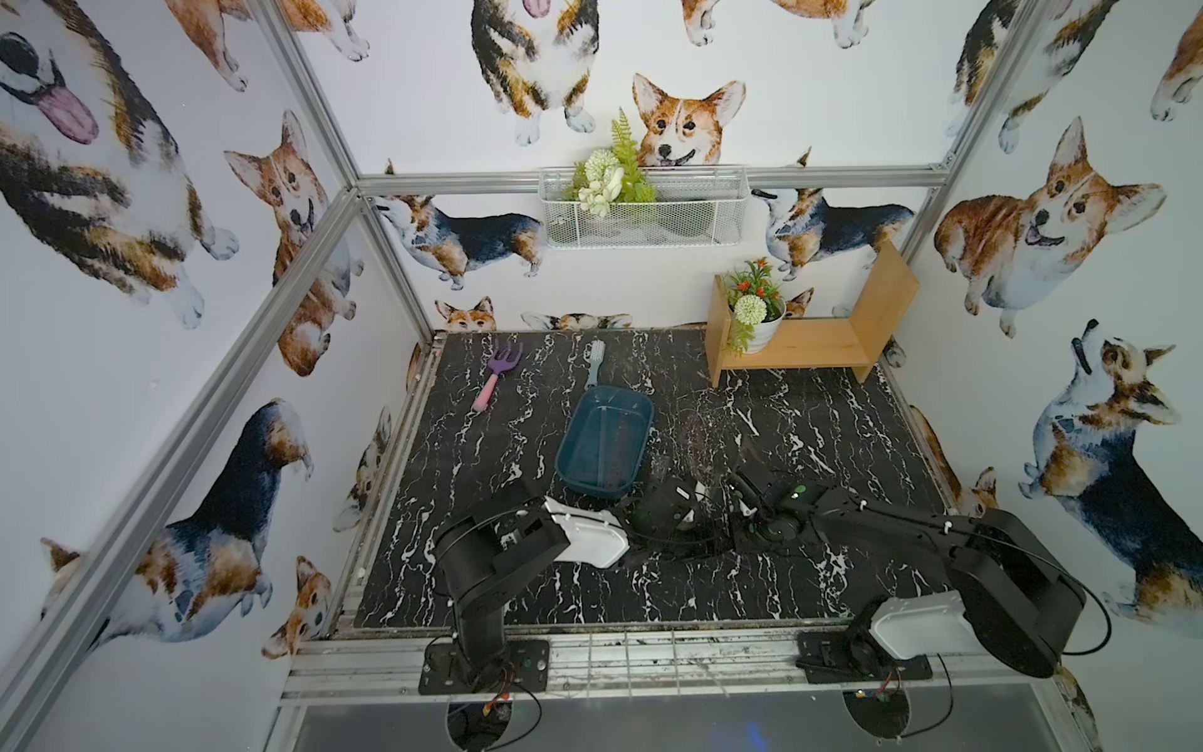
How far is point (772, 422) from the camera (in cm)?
105.9
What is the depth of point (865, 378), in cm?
112.2
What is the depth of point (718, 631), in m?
0.789
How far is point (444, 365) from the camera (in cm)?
117.7
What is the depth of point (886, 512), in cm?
54.8
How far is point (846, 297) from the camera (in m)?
1.222
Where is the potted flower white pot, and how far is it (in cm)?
(756, 302), 96.1 cm
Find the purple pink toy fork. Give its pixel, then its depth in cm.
(499, 364), 117.5 cm
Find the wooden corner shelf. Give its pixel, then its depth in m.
(888, 289), 0.958 m
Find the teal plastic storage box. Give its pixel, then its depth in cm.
(605, 437), 102.9 cm
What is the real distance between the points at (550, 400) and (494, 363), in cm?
19.2
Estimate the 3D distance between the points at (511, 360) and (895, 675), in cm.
98.9
